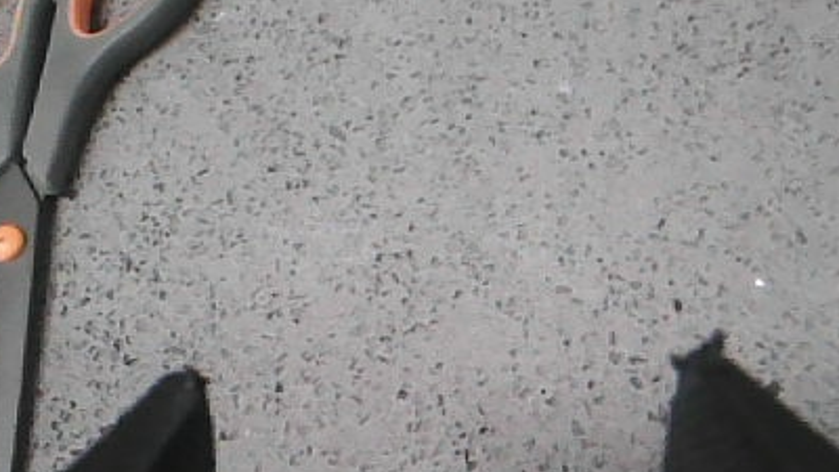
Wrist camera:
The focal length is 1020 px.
- Side offset from my fingertips to the scissors @ <30, 126> (cm)?
- 11 cm to the left
